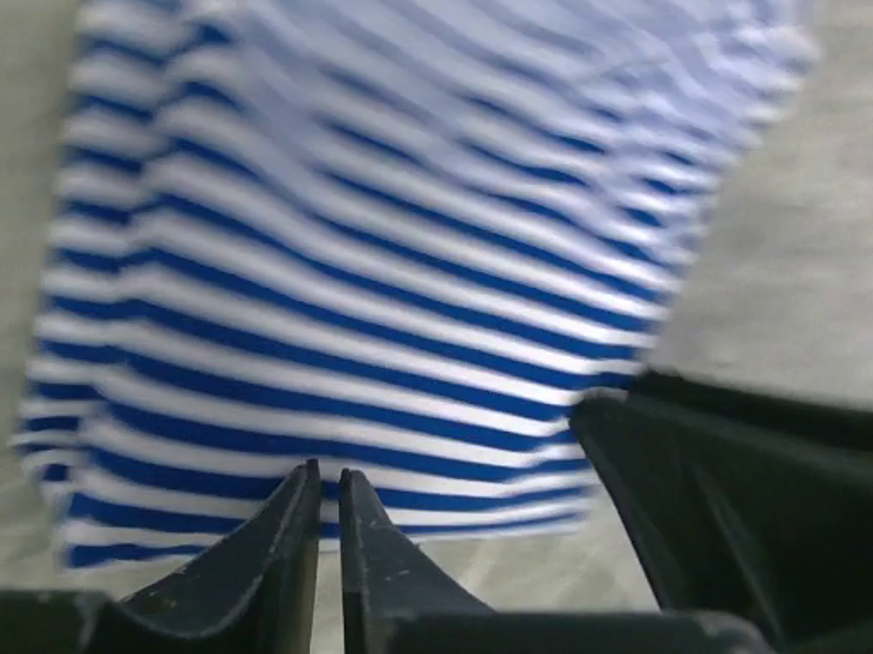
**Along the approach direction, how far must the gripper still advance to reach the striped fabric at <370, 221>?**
Still 0.060 m.

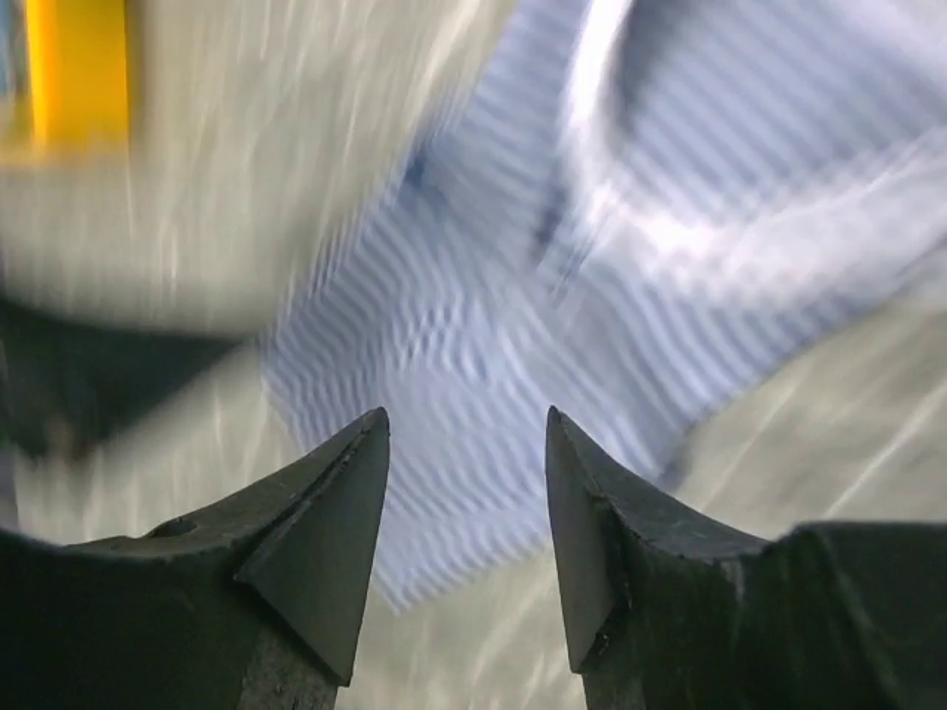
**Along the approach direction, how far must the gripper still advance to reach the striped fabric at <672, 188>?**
Still 0.128 m.

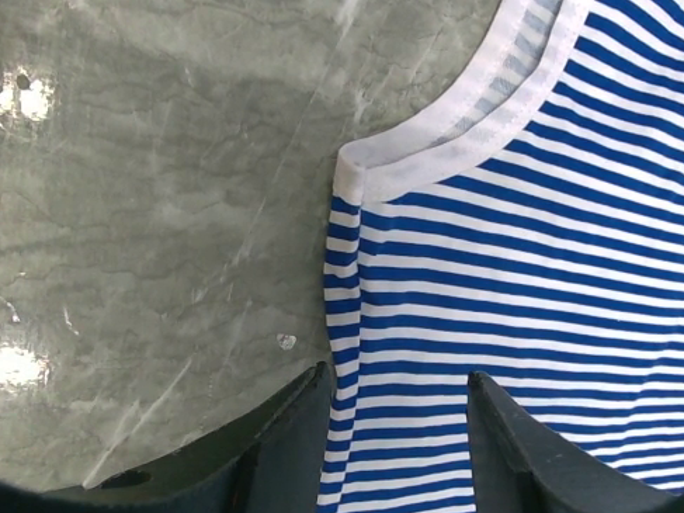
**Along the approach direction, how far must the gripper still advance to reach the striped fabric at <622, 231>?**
Still 0.122 m.

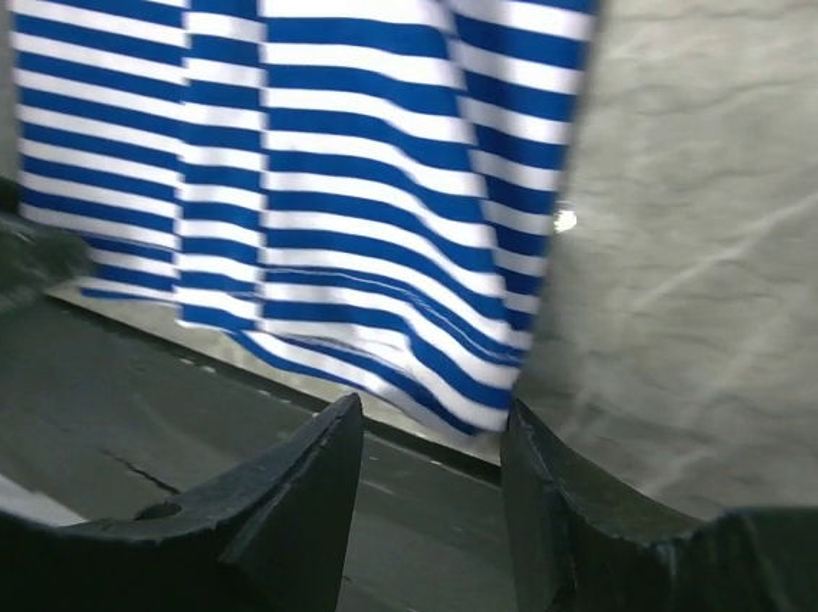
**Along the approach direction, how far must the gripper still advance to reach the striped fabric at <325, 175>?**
Still 0.038 m.

